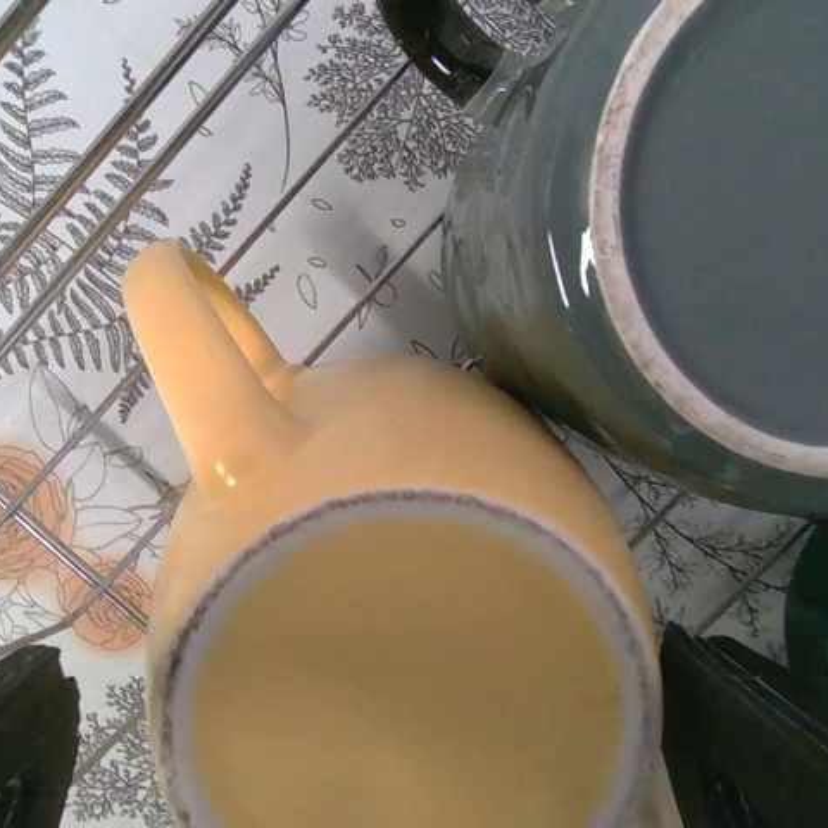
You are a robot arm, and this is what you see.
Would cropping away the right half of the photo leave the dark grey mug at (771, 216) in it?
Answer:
no
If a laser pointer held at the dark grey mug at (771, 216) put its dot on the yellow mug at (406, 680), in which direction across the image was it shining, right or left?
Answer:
left
